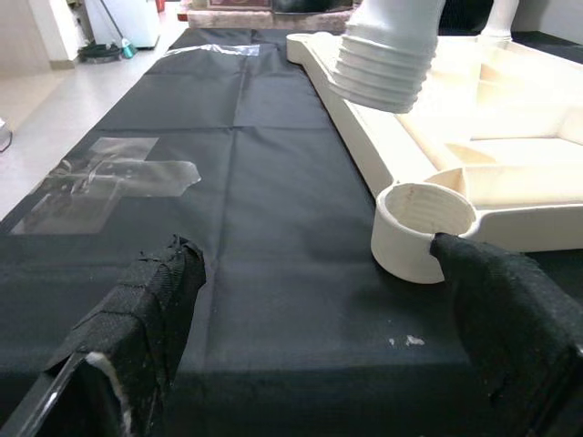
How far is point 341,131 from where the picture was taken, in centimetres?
That's 38.7 centimetres.
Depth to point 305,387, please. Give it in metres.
It's about 0.178 metres away.
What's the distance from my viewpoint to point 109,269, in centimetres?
22.7 centimetres, roughly.
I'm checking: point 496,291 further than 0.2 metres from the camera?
No
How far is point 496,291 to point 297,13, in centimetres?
Roughly 122.2 centimetres.
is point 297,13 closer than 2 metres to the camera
Yes
